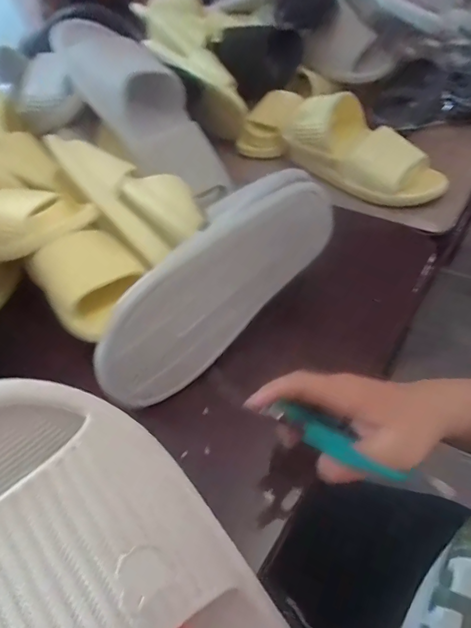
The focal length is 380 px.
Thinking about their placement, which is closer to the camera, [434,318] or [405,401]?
[405,401]

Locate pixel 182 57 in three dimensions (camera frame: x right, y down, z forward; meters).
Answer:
(-0.092, -0.448, 0.668)

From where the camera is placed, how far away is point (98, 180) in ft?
1.458

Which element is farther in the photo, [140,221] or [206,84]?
[206,84]

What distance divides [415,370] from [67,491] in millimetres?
1264

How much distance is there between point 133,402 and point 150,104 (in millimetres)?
366

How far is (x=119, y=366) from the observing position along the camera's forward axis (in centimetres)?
33.9

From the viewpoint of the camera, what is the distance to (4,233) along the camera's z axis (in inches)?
16.00

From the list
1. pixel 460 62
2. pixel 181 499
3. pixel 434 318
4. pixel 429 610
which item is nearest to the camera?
pixel 181 499

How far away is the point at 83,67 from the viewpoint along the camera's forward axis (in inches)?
19.22

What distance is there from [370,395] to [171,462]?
0.465 feet

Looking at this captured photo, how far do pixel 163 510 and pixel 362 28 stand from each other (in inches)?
35.71

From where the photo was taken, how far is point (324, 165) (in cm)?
58.3

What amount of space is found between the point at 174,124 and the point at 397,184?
0.317m

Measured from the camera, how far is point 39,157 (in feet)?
1.751

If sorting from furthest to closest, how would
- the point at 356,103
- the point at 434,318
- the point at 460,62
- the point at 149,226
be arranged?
the point at 434,318, the point at 460,62, the point at 356,103, the point at 149,226

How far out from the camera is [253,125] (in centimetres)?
65.5

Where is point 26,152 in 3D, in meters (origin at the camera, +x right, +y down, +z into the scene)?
(-0.290, -0.225, 0.532)

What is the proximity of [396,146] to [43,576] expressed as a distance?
0.598m

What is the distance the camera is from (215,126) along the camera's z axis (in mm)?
680

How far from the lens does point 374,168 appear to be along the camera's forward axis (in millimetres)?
541

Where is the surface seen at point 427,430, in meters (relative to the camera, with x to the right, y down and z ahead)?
(0.132, 0.080, 0.264)

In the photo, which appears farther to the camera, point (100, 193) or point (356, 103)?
point (356, 103)
